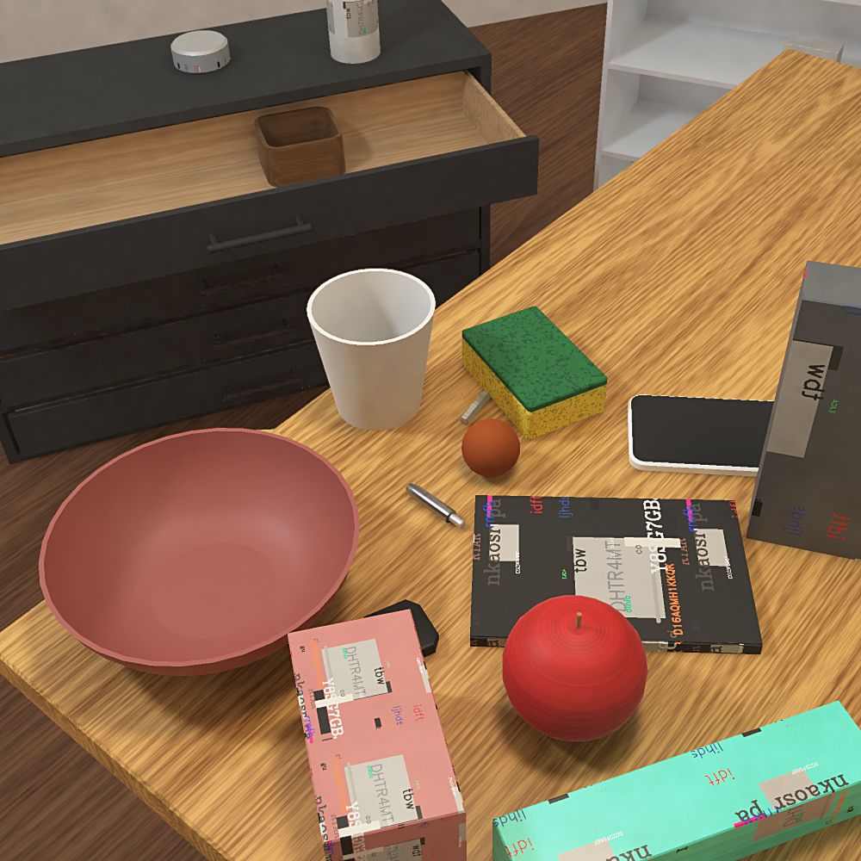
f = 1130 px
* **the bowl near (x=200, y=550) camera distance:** 73.2 cm.
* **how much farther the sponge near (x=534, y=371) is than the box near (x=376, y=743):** 26.6 cm.
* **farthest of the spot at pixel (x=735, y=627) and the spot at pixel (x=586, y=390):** The spot at pixel (x=586, y=390).
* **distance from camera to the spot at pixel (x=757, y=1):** 190.8 cm.
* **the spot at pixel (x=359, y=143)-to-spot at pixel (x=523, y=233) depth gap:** 63.0 cm.
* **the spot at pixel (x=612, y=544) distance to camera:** 71.9 cm.
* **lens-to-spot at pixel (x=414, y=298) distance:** 80.8 cm.
